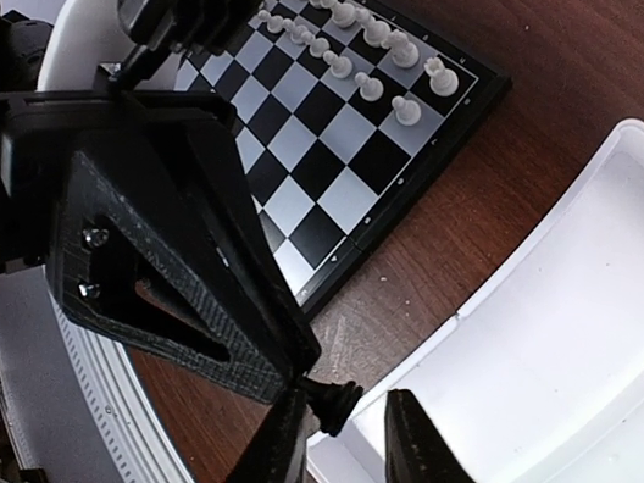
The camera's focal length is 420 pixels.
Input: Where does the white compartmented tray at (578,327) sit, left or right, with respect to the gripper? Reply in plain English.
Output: Measured against the claw, the white compartmented tray at (578,327) lies right.
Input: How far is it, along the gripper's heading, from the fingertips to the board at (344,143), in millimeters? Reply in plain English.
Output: In the gripper's forward direction, the gap from the tips to the board at (344,143) measures 200 millimeters.
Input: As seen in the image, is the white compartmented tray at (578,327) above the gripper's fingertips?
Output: Yes.
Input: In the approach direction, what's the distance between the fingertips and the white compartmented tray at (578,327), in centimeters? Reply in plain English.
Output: Projected onto the approach axis, the distance from the fingertips to the white compartmented tray at (578,327) comes to 8.5 centimeters.
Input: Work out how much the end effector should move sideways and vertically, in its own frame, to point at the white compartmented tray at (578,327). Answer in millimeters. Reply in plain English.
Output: The in-plane displacement from the gripper axis to the white compartmented tray at (578,327) amounts to 131 millimeters right and 62 millimeters down.
